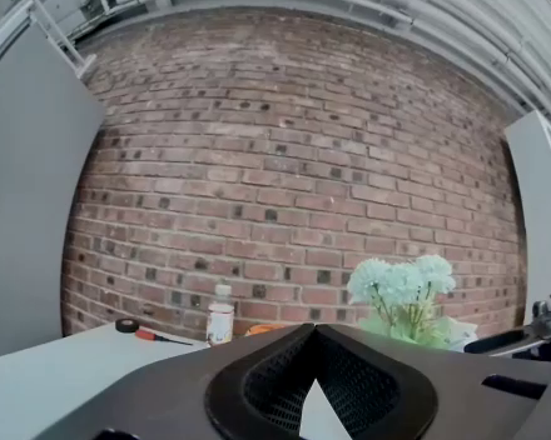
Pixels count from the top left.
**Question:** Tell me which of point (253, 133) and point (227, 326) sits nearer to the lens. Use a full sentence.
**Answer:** Comparing point (253, 133) and point (227, 326), the smaller distance from the camera belongs to point (227, 326).

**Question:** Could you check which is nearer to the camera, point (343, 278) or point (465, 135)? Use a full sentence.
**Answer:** Of point (465, 135) and point (343, 278), the one nearer the lens is point (343, 278).

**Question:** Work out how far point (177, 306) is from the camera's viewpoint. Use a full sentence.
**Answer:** The camera sees point (177, 306) at a depth of 21.1 in.

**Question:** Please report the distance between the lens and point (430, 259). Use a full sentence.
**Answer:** The photo places point (430, 259) at a depth of 5.8 in.

